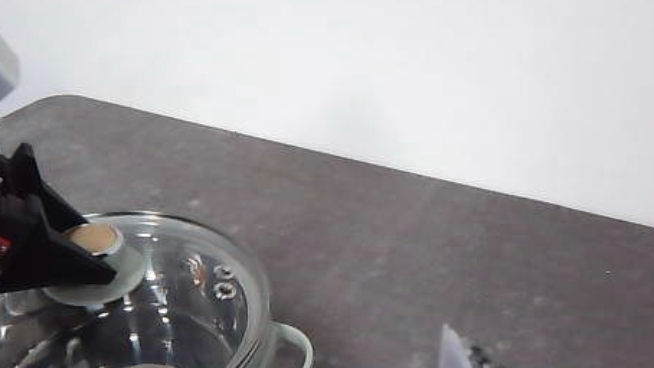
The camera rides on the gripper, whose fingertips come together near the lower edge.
**How distant is the lid near (163, 344) from the gripper fingertips?**
I'd put it at 42.7 cm.

